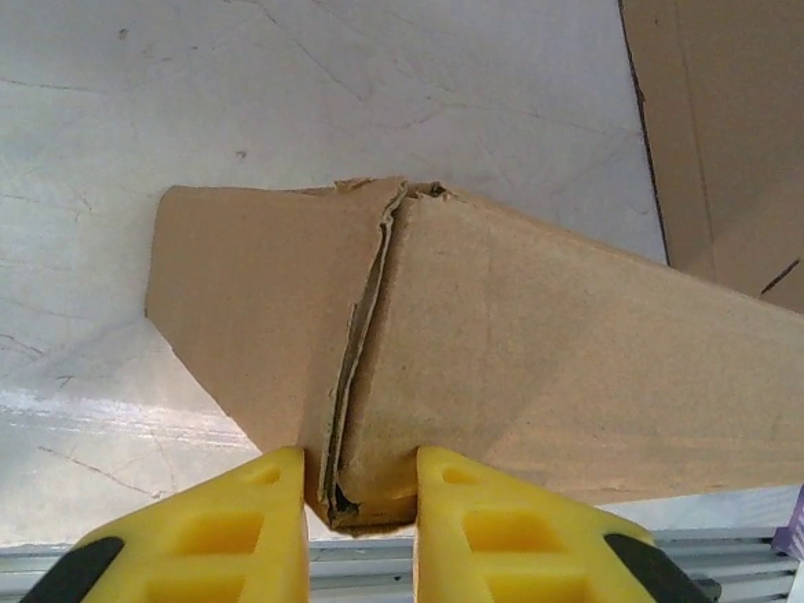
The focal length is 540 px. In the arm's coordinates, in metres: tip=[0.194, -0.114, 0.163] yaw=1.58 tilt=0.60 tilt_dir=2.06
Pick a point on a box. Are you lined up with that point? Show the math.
Box: pixel (368, 321)
Where the gripper would land, going straight down: (360, 478)
Gap right in the image ≈ 0.000 m
Gap up in the image ≈ 0.028 m
Image right, in the arm's axes = (cos(yaw), sin(yaw)) = (cos(1.58), sin(1.58)) = (-0.009, 1.000)
Image up, in the arm's axes = (-sin(yaw), cos(yaw)) = (-1.000, -0.009)
Move = gap right × image right + gap up × image up = 0.000 × (-0.009, 1.000) + 0.028 × (-1.000, -0.009) = (-0.028, 0.000) m
New position = tip + move = (0.194, -0.114) + (-0.028, 0.000) = (0.166, -0.114) m
Length of the move = √((-0.028)² + 0.000²) = 0.028 m
Lined up (within 0.02 m)? 0.028 ≥ 0.02, so no
